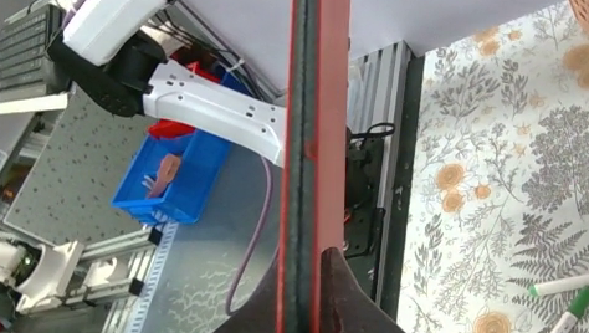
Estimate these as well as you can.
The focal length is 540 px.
How far from the camera would you say the spot at pixel (x=57, y=169) is in cm?
Answer:
234.3 centimeters
The spot at pixel (x=54, y=149) and the spot at pixel (x=179, y=196): which is further from the camera?
Answer:
the spot at pixel (x=54, y=149)
Tell me: the spot at pixel (x=164, y=244) or the spot at pixel (x=360, y=102), which is nearer the camera?
Answer:
the spot at pixel (x=360, y=102)
What distance separates the spot at pixel (x=57, y=169) from the spot at pixel (x=360, y=102) in cm?
Answer:
184.0 centimeters
What's the depth of the spot at pixel (x=121, y=242) in this frame in cm?
Answer:
111.3 centimeters
